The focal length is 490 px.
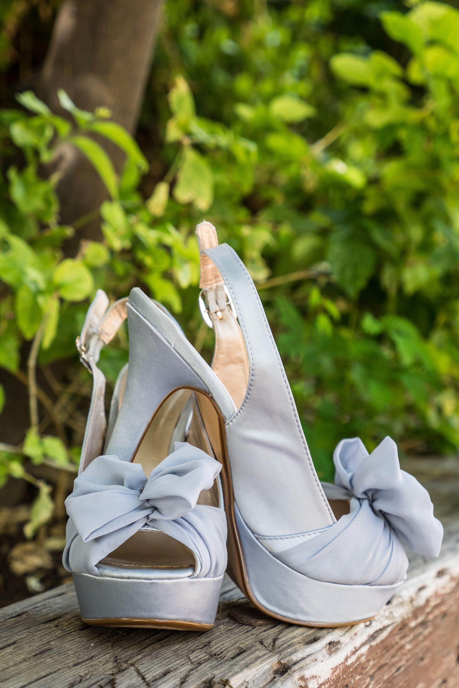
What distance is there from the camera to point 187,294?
0.96 m

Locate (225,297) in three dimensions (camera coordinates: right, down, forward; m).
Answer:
(0.00, -0.05, 0.48)

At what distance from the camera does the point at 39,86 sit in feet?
3.40

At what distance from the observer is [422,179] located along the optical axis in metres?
1.04

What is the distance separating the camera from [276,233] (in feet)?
3.87

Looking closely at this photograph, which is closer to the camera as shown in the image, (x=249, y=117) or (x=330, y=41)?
(x=249, y=117)

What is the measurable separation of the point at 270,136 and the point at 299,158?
0.09m

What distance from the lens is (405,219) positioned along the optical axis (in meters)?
1.08

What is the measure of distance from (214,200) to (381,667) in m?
0.93

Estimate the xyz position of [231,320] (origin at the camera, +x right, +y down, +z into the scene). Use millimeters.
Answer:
(2, -24, 502)

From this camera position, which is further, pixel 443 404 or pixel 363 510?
pixel 443 404

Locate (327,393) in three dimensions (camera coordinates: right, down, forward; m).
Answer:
(0.24, 0.12, 1.23)

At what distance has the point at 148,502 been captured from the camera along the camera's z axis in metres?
0.38

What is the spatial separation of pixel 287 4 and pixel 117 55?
3.93 ft

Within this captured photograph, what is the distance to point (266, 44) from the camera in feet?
5.67

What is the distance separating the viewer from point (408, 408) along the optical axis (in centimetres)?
134

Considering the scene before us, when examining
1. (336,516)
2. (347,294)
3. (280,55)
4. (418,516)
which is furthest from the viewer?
(280,55)

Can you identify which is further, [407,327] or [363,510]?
[407,327]

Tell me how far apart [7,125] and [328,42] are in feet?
4.39

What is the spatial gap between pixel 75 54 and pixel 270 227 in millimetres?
529

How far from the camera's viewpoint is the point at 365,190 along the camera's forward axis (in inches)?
44.1

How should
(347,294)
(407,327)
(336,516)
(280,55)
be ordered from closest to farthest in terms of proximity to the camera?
(336,516), (407,327), (347,294), (280,55)

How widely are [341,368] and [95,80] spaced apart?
759 mm
